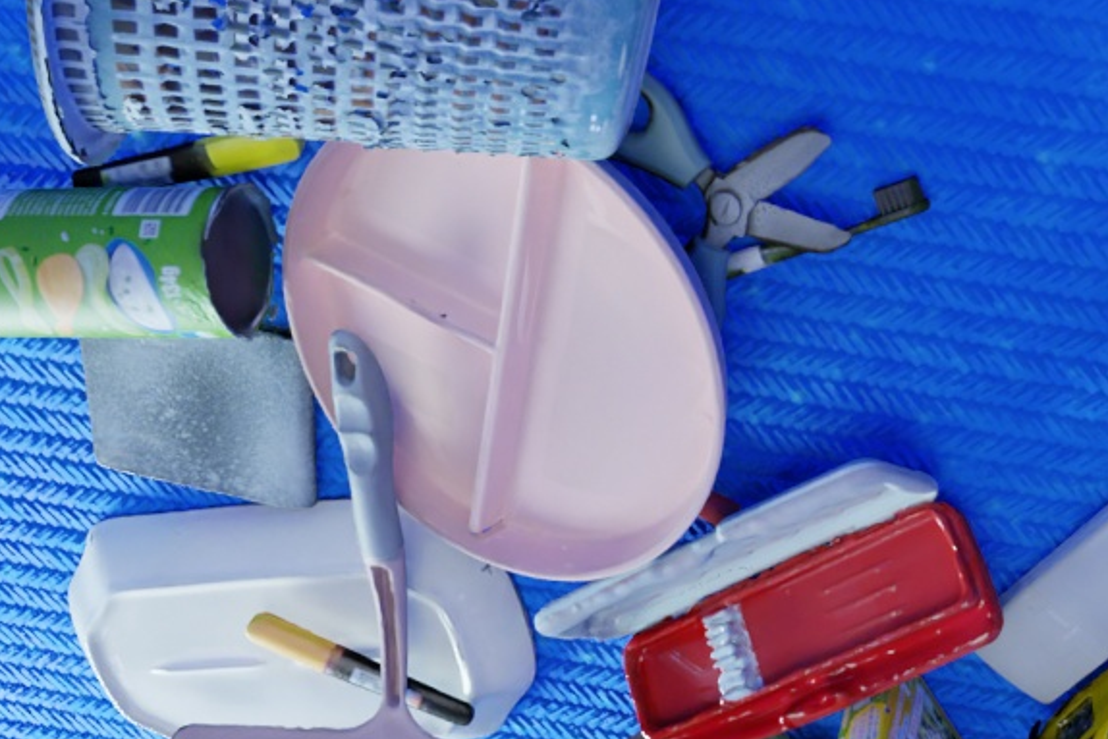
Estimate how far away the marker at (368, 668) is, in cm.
91.5
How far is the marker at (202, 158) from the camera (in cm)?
80.2
